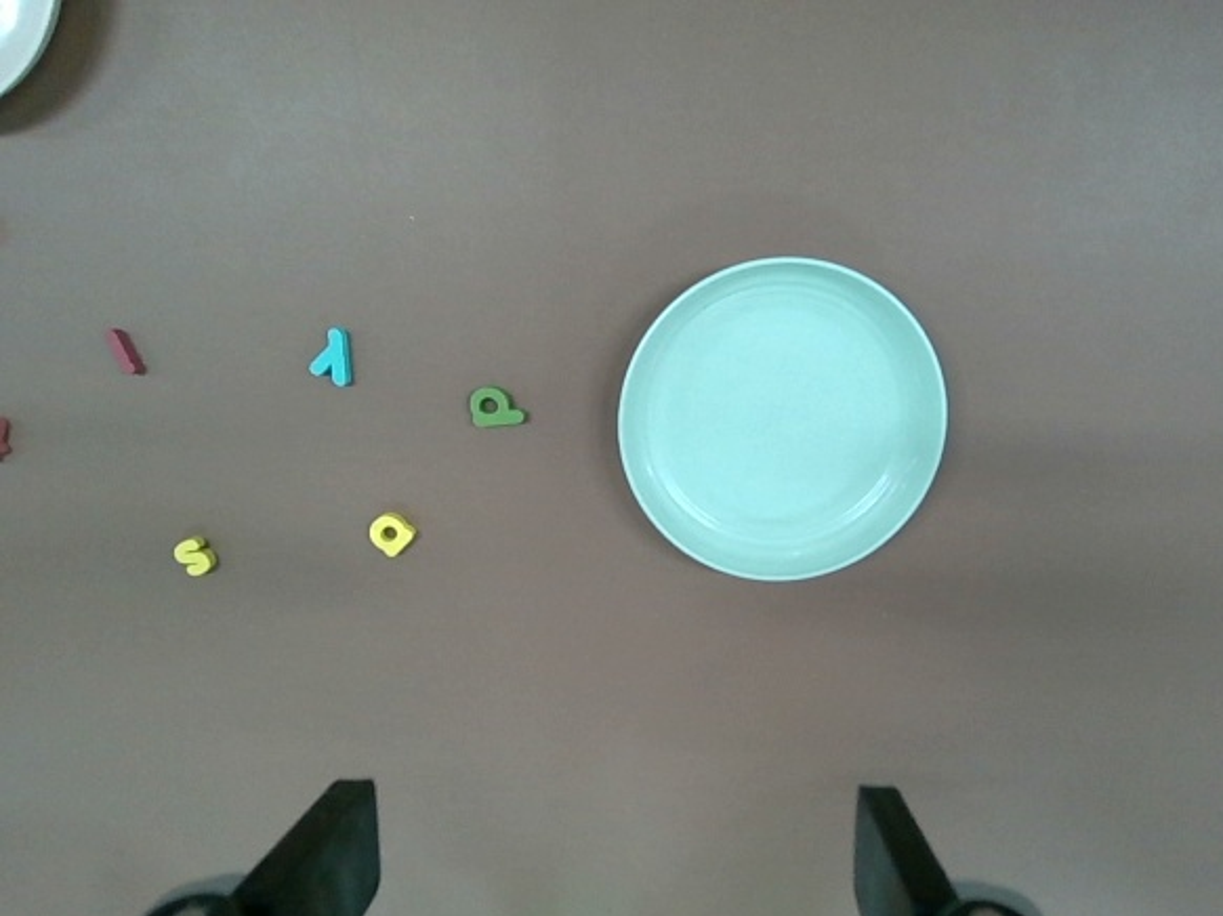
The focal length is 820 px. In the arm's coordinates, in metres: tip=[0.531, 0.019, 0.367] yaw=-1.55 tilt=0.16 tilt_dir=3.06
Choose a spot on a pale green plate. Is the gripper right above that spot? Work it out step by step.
Pale green plate: at (782, 417)
Going straight down, the gripper lands at: (664, 445)
Gap right in the picture ~ 0.074 m
Gap up in the picture ~ 0.017 m
Picture right, in the arm's axes = (cos(yaw), sin(yaw)) = (cos(-1.55), sin(-1.55)) = (0.021, -1.000)
Picture up, in the arm's axes = (-sin(yaw), cos(yaw)) = (1.000, 0.021)
Move = gap right * picture right + gap up * picture up = 0.074 * (0.021, -1.000) + 0.017 * (1.000, 0.021) = (0.019, -0.074) m
New position = tip + move = (0.531, 0.019) + (0.019, -0.074) = (0.550, -0.055) m
Distance to move = sqrt(0.019**2 + (-0.074)**2) = 0.076 m
Lined up (within 0.02 m)? 0.076 >= 0.02, so no
